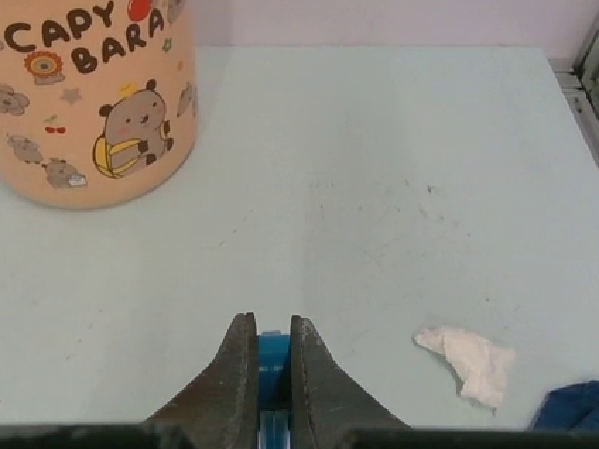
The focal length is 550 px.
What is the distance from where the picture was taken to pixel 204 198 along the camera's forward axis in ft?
1.69

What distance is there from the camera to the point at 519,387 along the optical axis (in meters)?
0.40

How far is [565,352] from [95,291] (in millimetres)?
376

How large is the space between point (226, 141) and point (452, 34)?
0.31m

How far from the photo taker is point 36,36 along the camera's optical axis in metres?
0.35

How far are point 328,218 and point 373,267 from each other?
65 mm

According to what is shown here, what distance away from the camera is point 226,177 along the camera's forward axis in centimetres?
53.3

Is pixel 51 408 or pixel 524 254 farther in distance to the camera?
pixel 524 254

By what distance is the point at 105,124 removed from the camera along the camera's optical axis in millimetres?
425

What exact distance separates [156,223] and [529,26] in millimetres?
487

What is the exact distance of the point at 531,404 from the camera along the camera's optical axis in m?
0.39

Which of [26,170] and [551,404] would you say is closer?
[551,404]

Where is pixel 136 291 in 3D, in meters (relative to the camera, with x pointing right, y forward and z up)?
(-0.134, 0.448, -0.055)

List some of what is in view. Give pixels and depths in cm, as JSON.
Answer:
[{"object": "white paper scrap", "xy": [466, 360], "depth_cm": 39.9}, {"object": "blue paper scrap", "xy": [594, 408], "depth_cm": 38.7}, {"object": "orange bucket", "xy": [65, 51], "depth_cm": 36.9}]

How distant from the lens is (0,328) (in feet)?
1.39

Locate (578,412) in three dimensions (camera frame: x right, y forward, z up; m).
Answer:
(0.198, 0.386, -0.134)

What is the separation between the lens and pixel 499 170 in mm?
548

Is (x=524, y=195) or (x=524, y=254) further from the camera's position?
(x=524, y=195)
